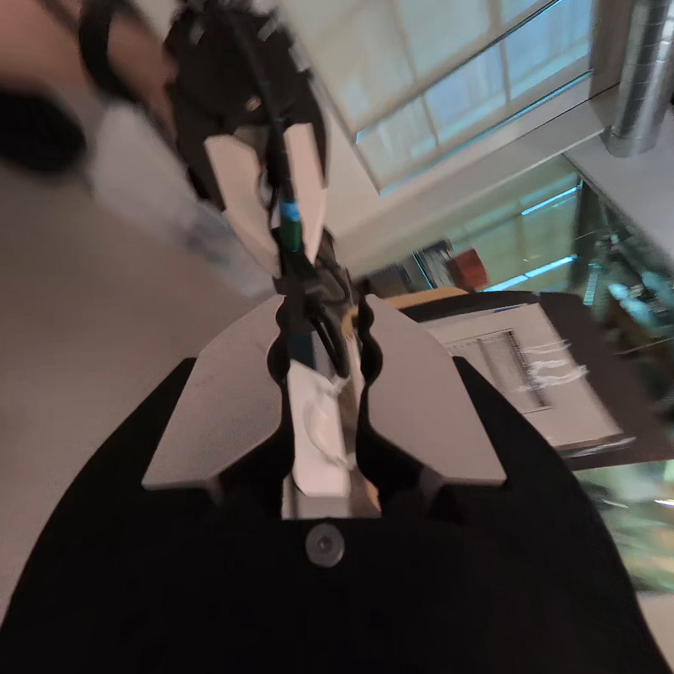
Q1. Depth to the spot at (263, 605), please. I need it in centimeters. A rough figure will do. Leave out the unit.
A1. 5

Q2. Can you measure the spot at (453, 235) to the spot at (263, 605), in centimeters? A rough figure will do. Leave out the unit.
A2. 469

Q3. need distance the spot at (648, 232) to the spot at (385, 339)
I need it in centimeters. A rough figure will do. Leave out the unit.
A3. 339

